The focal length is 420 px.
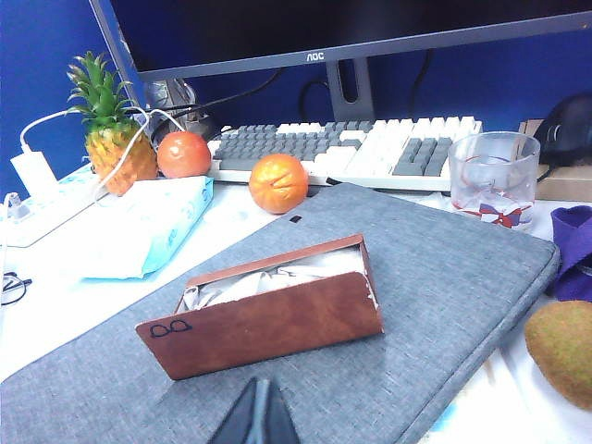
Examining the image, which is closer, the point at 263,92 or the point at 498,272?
the point at 498,272

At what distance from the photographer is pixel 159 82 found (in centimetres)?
70.3

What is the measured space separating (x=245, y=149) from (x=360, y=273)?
45.9 centimetres

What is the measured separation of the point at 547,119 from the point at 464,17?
148mm

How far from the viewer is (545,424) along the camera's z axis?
0.255 m

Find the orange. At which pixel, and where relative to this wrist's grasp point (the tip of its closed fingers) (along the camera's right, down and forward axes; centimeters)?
(278, 181), offset (-1.9, -8.5, 42.2)

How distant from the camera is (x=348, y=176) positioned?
53.8 cm

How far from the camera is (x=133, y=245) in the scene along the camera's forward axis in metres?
0.479

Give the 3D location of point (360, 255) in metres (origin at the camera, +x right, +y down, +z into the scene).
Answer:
(0.048, 0.029, 0.342)

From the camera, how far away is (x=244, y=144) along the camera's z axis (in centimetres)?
68.4

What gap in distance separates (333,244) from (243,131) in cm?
43.0

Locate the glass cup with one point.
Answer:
(492, 177)

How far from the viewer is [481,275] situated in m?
0.327

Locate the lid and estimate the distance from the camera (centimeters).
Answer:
(264, 326), 28.2 centimeters

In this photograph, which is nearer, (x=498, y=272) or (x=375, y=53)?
(x=498, y=272)

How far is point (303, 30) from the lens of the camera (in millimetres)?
518

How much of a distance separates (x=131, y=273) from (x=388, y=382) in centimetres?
31.7

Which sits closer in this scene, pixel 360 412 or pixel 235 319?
pixel 360 412

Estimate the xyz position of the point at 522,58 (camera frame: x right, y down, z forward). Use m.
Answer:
(0.280, -0.206, 0.536)

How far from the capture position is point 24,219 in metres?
0.627
